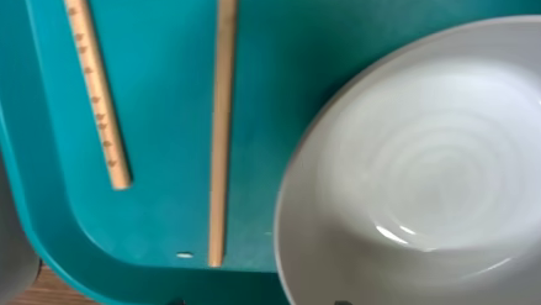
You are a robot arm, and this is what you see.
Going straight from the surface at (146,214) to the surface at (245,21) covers 9 centimetres.
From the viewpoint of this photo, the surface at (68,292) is 20 centimetres away.
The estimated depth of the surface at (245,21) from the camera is 15 centimetres.
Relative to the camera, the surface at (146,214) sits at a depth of 18 centimetres.
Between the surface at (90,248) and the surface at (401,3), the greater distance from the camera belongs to the surface at (90,248).
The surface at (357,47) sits 15 centimetres from the camera.
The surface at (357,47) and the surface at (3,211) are 16 centimetres apart.
